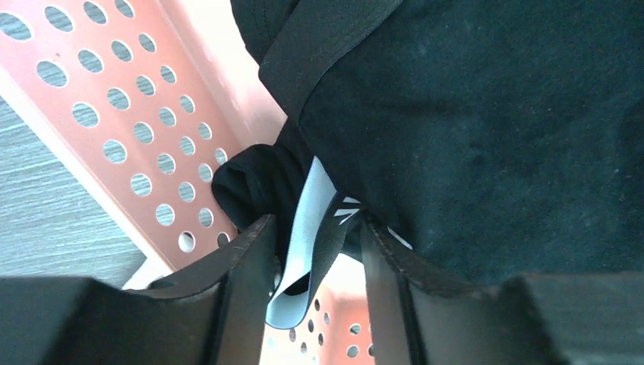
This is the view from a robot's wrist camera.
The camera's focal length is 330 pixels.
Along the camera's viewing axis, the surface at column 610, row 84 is 12.1 cm out.
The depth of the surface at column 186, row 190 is 14.2 cm.
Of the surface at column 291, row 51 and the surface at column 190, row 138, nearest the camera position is the surface at column 291, row 51.
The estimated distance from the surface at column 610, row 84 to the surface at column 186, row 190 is 17.2 cm.
